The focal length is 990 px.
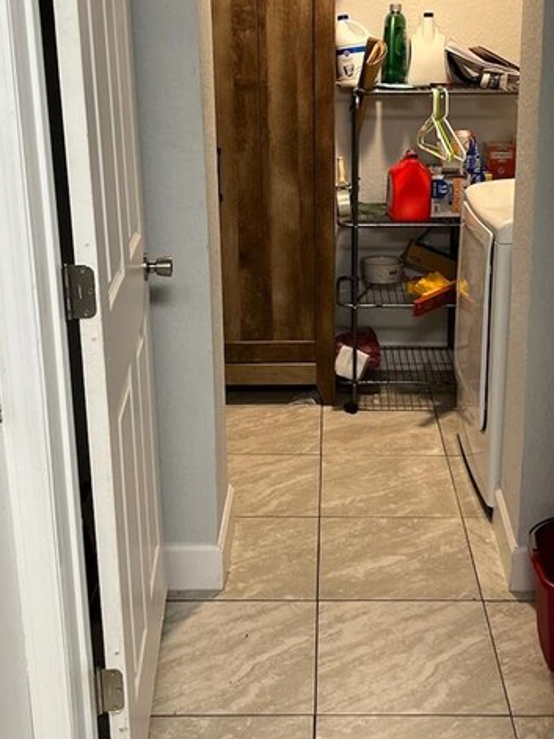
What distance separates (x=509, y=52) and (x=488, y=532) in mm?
1964

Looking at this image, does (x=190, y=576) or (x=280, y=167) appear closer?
(x=190, y=576)

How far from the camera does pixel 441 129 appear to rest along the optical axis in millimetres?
3639

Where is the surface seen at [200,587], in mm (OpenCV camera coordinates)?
(-198, 566, 2641)

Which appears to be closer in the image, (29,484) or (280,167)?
(29,484)

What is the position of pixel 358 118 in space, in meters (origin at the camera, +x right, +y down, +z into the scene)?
(0.30, -0.92, 3.54)

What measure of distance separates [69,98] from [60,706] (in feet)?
3.13

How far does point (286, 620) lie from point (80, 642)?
0.93 meters

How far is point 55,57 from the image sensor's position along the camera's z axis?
1547mm

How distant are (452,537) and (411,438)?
0.69 metres

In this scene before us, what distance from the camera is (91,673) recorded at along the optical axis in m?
1.73

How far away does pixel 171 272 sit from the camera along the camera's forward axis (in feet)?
7.57

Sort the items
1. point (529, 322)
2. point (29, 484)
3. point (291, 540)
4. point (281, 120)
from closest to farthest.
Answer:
1. point (29, 484)
2. point (529, 322)
3. point (291, 540)
4. point (281, 120)

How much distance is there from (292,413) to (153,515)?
148 cm

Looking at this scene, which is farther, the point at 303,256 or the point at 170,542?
the point at 303,256

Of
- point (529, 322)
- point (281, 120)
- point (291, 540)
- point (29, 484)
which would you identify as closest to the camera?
point (29, 484)

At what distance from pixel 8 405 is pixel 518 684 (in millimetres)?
1388

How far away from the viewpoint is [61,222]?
1572 mm

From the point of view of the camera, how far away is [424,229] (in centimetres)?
389

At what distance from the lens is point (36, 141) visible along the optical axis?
54.8 inches

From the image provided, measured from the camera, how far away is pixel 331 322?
366 centimetres

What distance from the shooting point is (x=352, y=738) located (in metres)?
2.12

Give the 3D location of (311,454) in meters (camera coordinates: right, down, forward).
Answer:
(0.12, 0.29, 3.39)
